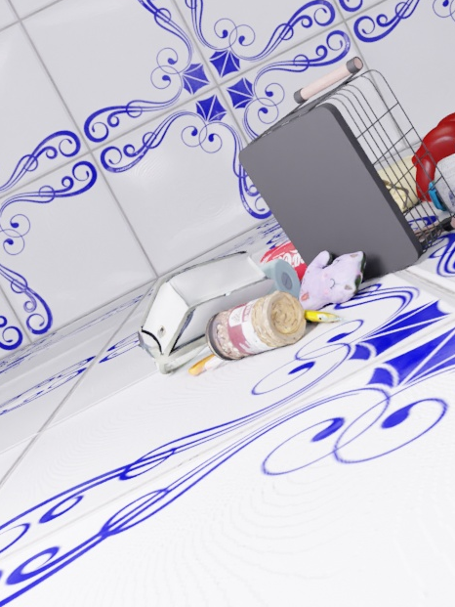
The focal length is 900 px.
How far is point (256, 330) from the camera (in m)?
0.926
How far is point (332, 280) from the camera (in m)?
1.008
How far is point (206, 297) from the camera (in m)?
1.027
